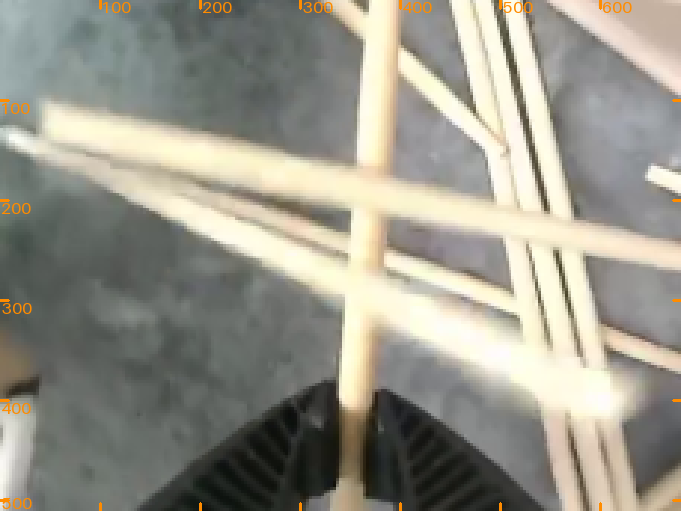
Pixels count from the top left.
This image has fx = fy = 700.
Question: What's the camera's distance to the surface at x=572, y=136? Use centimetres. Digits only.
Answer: 18.7

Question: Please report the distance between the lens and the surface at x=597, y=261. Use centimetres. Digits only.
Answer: 18.4

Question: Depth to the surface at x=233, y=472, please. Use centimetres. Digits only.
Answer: 10.3

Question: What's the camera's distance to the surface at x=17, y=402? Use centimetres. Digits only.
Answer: 21.1

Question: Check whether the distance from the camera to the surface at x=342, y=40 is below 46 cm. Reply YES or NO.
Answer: YES.

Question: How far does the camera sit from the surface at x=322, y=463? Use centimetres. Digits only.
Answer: 11.4

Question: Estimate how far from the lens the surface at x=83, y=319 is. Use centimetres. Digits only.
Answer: 21.2

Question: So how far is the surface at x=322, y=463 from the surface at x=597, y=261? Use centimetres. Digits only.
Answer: 10.6

